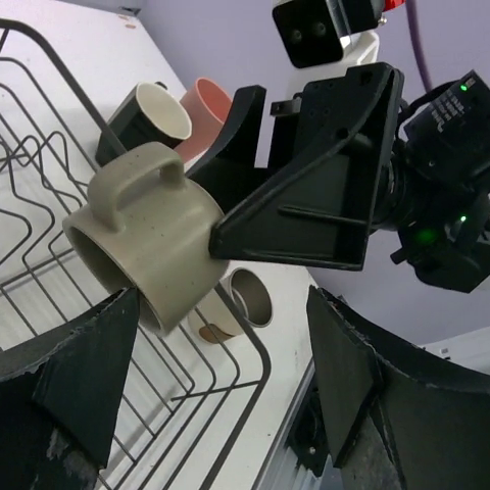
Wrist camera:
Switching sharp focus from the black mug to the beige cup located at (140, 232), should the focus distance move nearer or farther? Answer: Nearer.
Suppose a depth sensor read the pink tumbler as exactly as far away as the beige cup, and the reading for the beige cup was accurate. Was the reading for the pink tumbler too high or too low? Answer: Too low.
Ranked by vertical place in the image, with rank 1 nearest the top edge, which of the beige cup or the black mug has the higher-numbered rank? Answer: The beige cup.
